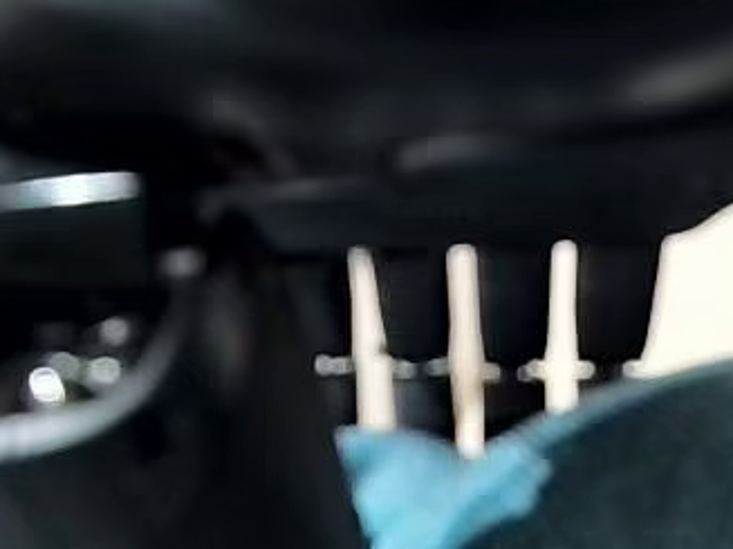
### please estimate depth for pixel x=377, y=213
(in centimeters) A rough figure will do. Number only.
7

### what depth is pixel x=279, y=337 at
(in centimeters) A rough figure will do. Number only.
7

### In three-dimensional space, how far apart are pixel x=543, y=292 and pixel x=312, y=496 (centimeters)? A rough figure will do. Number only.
8

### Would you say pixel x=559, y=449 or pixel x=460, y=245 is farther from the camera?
pixel x=559, y=449

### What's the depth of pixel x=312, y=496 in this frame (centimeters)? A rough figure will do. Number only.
7

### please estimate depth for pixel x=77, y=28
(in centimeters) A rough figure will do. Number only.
5

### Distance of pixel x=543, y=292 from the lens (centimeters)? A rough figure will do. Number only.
14

